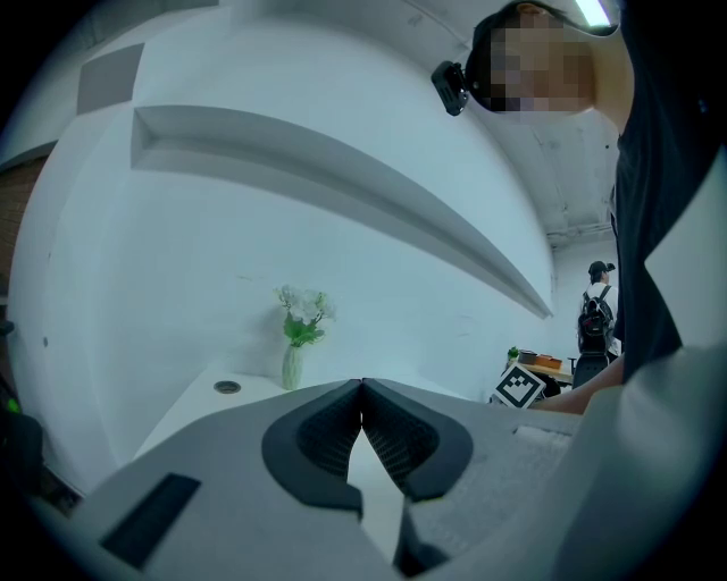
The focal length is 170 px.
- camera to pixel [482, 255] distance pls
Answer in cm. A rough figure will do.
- 105 centimeters
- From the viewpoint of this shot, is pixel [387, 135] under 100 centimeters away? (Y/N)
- Y
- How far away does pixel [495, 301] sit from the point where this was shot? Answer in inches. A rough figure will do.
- 47 inches
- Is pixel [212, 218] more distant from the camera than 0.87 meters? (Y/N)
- N
